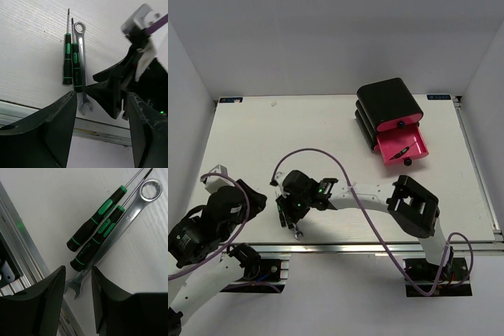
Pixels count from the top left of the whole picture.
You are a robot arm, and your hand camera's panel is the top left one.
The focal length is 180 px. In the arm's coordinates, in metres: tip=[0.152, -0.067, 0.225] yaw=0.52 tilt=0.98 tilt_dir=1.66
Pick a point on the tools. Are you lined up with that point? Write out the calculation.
Tools: pixel (75, 66)
Going straight down, the gripper lands at: (44, 80)
Error right in the image ≈ 0.055 m
Error up in the image ≈ 0.026 m
Image right, in the arm's axes = (cos(yaw), sin(yaw)) = (cos(0.52), sin(0.52)) = (0.868, 0.497)
Image up, in the arm's axes = (-sin(yaw), cos(yaw)) = (-0.497, 0.868)
Move = error right * image right + error up * image up = 0.055 * (0.868, 0.497) + 0.026 * (-0.497, 0.868) = (0.035, 0.050) m
Target = tip + move = (0.152, -0.067) + (0.035, 0.050) = (0.187, -0.017) m
Length of the move = sqrt(0.035^2 + 0.050^2) = 0.061 m
Lined up (within 0.02 m)? 0.061 >= 0.02, so no
